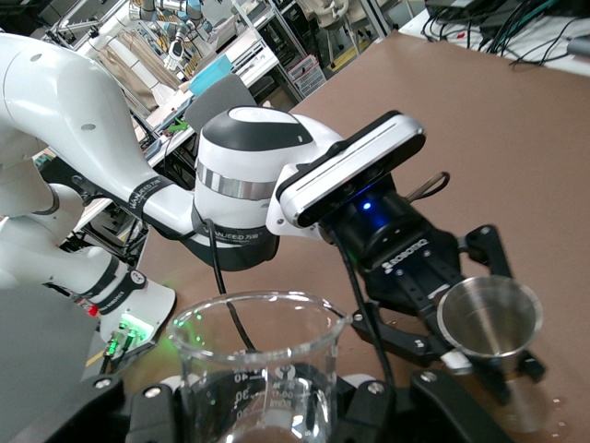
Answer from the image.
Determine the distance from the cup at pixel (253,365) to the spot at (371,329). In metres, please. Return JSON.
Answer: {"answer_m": 0.215}
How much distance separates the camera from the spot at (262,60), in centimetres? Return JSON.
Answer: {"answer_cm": 252.0}
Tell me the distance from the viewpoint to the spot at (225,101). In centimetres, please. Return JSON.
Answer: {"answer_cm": 218.9}
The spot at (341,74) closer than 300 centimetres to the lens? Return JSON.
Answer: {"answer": true}
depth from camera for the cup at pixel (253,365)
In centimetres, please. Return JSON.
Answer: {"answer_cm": 9.6}
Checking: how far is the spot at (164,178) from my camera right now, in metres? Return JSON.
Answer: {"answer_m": 0.446}
